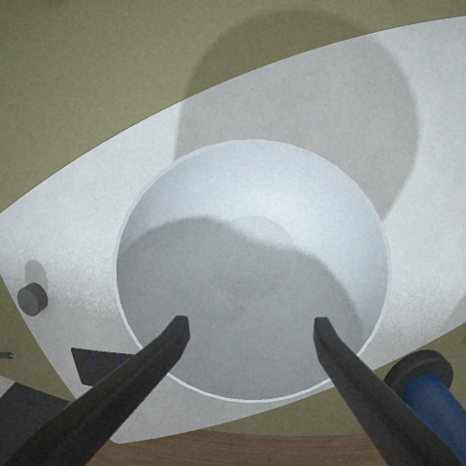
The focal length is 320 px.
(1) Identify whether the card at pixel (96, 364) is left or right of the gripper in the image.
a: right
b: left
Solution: b
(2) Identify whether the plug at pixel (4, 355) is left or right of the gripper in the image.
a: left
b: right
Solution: a
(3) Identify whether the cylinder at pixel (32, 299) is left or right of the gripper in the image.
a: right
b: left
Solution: b
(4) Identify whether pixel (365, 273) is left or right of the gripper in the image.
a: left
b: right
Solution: b
